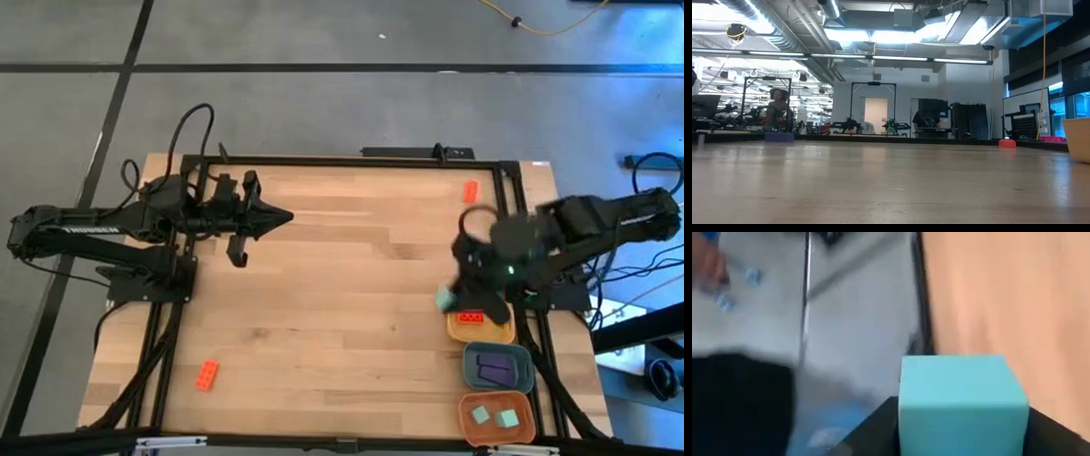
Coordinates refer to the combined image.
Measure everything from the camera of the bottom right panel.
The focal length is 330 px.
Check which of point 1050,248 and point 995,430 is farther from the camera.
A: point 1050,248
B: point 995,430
A
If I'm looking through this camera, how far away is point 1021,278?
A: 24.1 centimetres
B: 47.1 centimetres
B
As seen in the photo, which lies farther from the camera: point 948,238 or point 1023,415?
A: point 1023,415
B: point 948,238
B
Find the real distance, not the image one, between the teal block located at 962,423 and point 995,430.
0.9 centimetres
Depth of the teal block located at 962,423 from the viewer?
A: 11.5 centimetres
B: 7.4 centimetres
B
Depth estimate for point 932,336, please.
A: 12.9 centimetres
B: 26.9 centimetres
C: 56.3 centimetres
C
